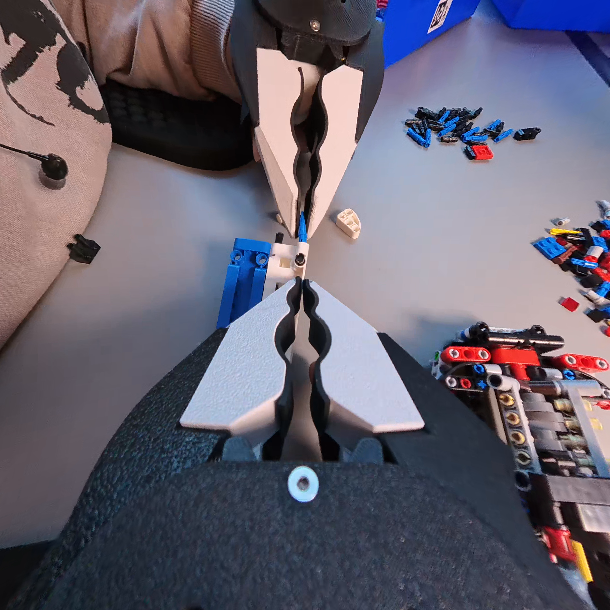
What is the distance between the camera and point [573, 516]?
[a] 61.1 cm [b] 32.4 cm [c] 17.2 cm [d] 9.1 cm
d
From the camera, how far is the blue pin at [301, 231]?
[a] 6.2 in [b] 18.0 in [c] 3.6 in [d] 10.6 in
a
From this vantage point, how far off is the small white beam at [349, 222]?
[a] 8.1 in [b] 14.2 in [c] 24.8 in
a
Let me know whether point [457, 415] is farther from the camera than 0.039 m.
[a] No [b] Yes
b
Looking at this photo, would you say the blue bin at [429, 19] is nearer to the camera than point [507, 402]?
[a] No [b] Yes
a
